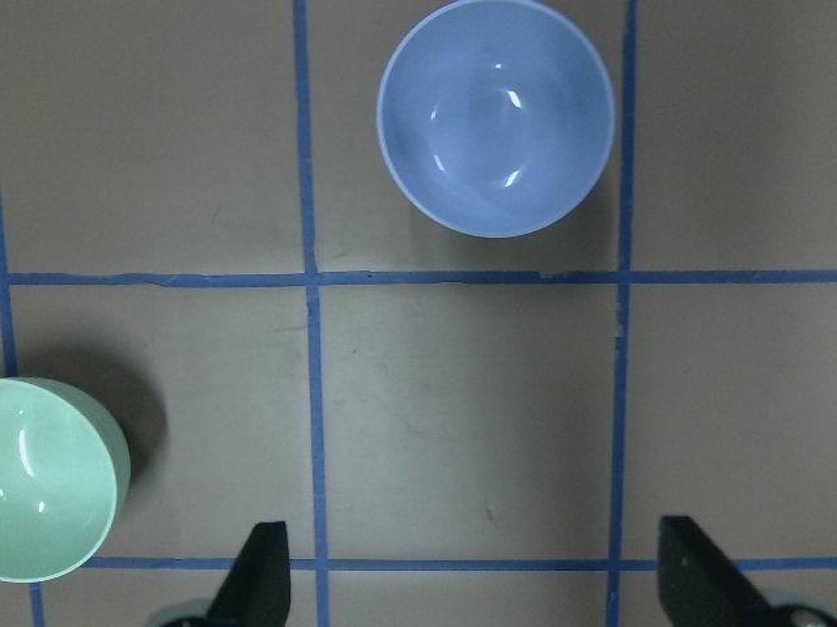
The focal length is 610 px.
In this image, the depth of the blue bowl at 495,97 is roughly 44 cm.
In this image, the green bowl at 66,463 sits on the gripper's left.
The arm's lateral step to align the jaws with the blue bowl at 495,97 is 4 cm to the right.
The forward offset of the green bowl at 66,463 from the gripper's fingertips along the tool axis is 32 cm.
